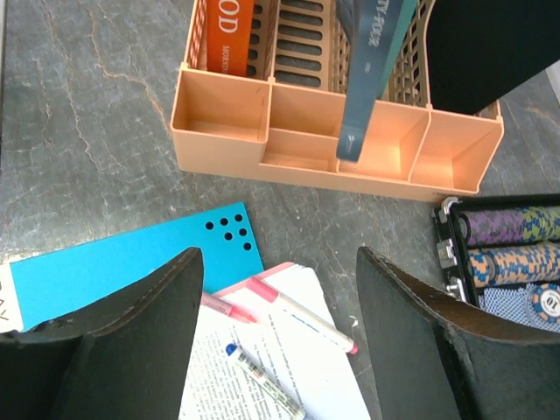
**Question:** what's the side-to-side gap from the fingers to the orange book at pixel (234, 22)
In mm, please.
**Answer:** Left by 41 mm.

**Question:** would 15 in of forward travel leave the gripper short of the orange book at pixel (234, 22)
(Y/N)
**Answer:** N.

